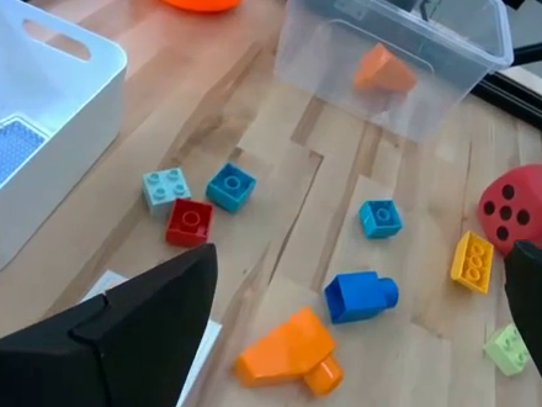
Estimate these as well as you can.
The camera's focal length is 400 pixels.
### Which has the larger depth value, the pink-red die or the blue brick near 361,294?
the pink-red die

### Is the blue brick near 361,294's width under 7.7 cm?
yes

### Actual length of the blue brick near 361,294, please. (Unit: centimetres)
6.2 cm

